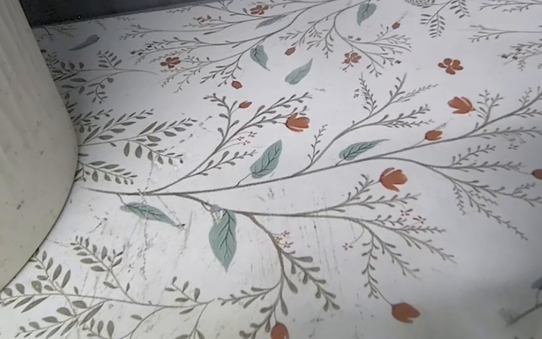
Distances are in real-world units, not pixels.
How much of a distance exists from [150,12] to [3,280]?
0.258 m

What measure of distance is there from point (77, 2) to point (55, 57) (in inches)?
3.79

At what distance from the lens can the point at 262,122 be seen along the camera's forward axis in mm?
308

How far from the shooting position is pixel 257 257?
9.56 inches

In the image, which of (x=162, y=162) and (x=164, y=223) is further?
(x=162, y=162)

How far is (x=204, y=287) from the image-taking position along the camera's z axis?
0.237m

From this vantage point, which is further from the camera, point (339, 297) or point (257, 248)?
point (257, 248)

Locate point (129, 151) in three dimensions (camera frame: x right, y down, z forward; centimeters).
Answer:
(-9.1, -1.2, 30.8)

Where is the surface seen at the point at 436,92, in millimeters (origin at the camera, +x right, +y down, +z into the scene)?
(111, -49, 301)

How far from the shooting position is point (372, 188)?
0.259m

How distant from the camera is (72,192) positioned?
0.292 metres

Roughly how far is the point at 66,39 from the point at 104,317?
26.8 cm

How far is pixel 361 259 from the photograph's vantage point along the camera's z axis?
232 millimetres

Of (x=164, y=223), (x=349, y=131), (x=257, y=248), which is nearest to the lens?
(x=257, y=248)

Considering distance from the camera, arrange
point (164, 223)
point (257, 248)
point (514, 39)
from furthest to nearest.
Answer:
point (514, 39) > point (164, 223) > point (257, 248)

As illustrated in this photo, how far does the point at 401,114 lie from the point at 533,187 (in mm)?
87

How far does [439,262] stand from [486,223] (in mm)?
34

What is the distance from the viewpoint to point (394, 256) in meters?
0.231

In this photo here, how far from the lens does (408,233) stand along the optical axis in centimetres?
23.7

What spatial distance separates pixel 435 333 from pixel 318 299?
0.053 metres

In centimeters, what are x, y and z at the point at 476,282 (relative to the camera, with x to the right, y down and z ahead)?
(9.6, 4.8, 21.5)

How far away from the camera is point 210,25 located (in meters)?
0.397
